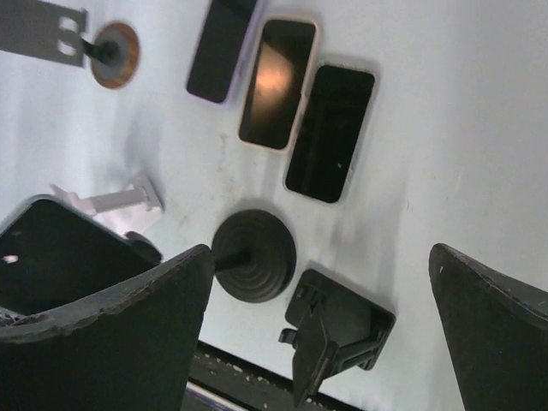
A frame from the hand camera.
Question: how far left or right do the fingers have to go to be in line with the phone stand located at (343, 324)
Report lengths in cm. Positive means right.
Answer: +2.6

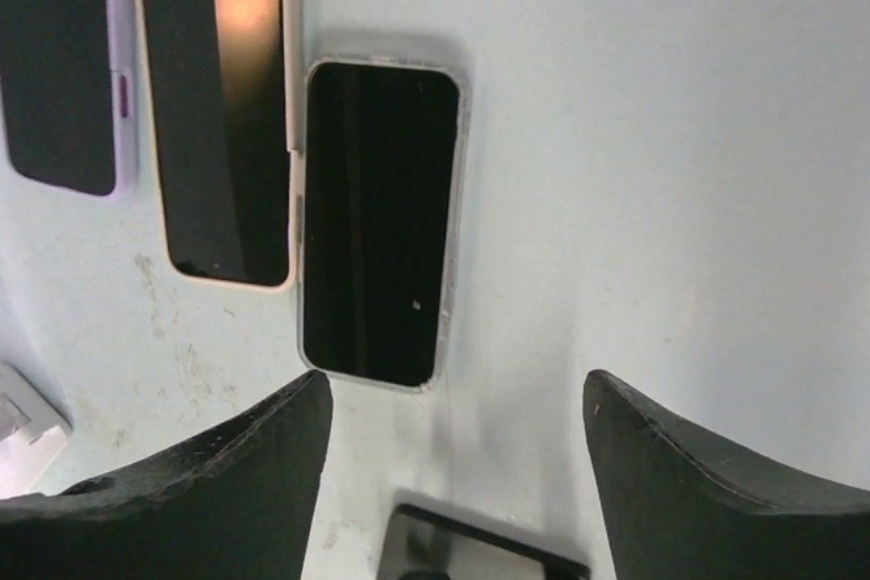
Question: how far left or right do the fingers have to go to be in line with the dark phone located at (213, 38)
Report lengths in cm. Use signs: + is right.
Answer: -10.7

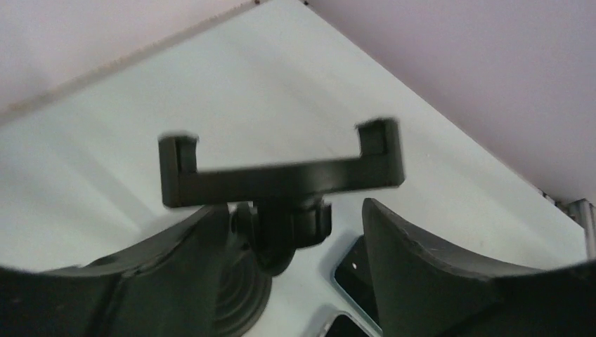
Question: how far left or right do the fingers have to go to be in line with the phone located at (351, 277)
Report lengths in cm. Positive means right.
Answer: +5.5

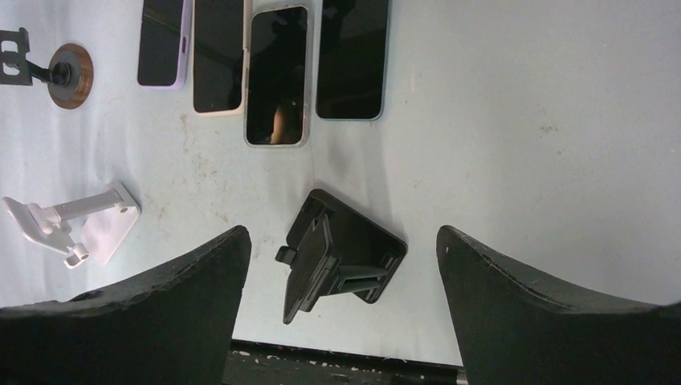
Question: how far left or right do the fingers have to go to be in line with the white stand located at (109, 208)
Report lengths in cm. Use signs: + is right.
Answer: -30.8

